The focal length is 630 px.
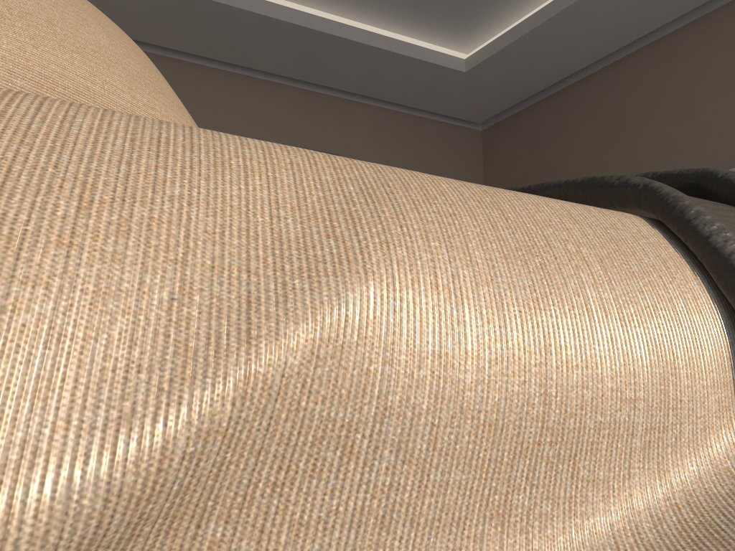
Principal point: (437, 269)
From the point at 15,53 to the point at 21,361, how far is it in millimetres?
464

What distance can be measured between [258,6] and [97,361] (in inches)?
138

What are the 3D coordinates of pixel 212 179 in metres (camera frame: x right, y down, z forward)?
(-0.09, -0.04, 0.26)

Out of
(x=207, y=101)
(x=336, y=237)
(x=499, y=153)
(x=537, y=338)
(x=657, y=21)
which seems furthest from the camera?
(x=499, y=153)

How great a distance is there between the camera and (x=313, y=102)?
4.06m

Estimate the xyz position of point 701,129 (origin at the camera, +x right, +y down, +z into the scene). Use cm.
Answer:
(139, -73, 331)

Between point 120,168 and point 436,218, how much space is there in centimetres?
14

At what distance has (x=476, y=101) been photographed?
426 cm

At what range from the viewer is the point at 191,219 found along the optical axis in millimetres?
240

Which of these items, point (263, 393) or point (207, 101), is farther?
point (207, 101)

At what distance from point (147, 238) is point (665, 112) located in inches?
144

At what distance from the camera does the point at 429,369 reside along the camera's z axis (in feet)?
0.85

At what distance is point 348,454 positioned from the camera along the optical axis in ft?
0.78

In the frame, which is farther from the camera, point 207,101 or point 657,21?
point 207,101

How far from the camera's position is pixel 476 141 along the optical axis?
465 centimetres

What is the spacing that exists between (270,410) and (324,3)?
3680 mm

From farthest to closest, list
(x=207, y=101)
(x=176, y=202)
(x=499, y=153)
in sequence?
(x=499, y=153) > (x=207, y=101) > (x=176, y=202)

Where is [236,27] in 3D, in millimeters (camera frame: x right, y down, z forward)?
(-1082, -1306, 3413)

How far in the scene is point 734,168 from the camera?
310 cm

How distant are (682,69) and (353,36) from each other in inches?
72.0

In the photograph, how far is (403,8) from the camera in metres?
3.57

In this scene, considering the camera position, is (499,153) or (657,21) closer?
(657,21)

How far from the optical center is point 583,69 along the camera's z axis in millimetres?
3999
